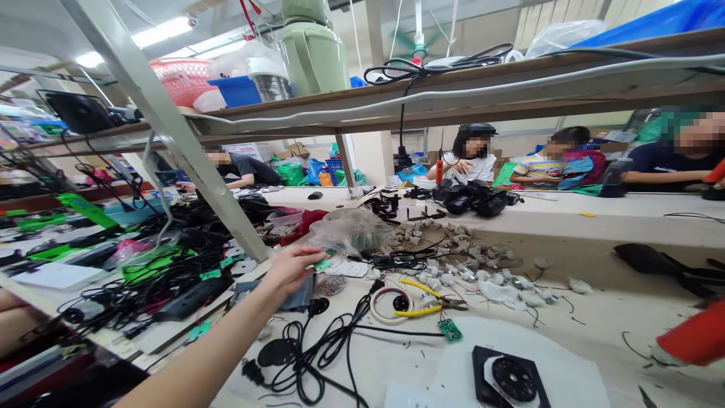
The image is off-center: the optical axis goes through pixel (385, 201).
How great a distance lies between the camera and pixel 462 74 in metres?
0.213

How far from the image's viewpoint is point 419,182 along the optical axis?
170.8 cm

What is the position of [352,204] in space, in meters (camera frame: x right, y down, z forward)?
(-0.191, 0.020, 1.026)

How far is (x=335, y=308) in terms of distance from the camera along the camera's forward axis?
15.69 inches

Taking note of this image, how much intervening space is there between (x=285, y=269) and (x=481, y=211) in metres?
0.768

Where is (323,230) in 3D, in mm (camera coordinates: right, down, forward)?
(-180, 106, 518)

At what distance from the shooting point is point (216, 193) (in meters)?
0.426

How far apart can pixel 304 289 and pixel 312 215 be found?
42.5 centimetres

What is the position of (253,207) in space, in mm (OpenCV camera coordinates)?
(-711, 40, 965)

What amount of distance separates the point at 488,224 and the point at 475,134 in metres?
0.798

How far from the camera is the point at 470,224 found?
2.300ft

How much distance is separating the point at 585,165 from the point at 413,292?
232.2cm

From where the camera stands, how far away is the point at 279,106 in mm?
297

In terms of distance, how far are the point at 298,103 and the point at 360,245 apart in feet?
1.579

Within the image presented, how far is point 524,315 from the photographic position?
36.2cm

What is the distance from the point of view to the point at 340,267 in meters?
0.513

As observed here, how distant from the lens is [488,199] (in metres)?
0.771

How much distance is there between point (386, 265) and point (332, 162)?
251.8 cm
